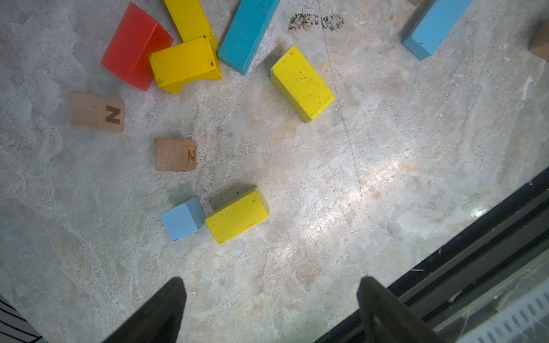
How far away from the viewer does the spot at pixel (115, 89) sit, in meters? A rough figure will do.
About 0.20m.
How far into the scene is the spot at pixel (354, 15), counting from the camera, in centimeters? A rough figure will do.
About 19cm.
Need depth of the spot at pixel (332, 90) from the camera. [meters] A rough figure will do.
About 0.20m.
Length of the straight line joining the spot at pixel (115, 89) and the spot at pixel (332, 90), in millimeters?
About 230mm.
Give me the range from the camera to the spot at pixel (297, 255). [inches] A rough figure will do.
About 9in.
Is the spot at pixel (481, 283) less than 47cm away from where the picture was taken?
Yes.
